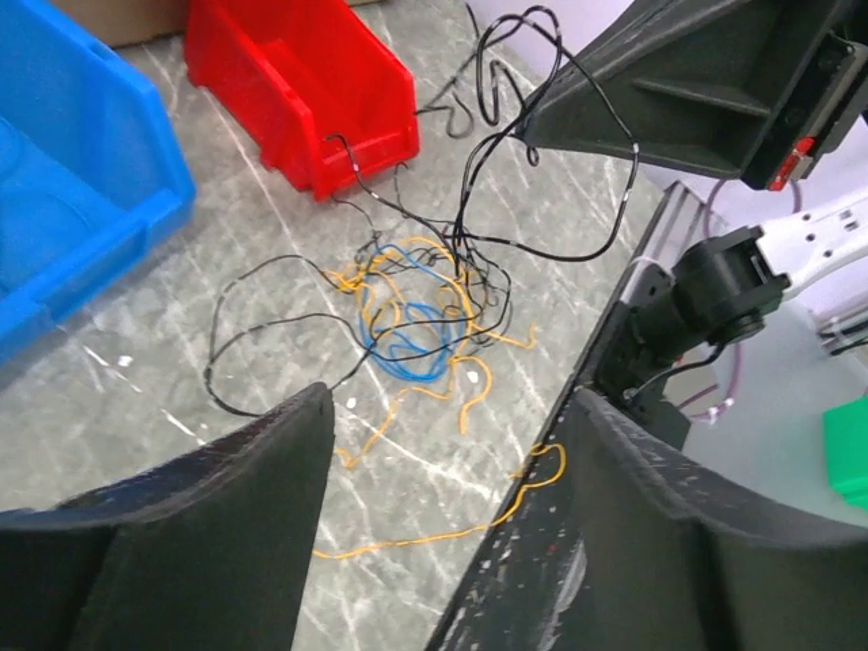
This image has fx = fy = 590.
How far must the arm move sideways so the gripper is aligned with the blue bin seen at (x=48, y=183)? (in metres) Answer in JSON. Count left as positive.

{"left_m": 0.271}

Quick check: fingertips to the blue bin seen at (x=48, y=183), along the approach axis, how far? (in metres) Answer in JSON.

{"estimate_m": 0.224}

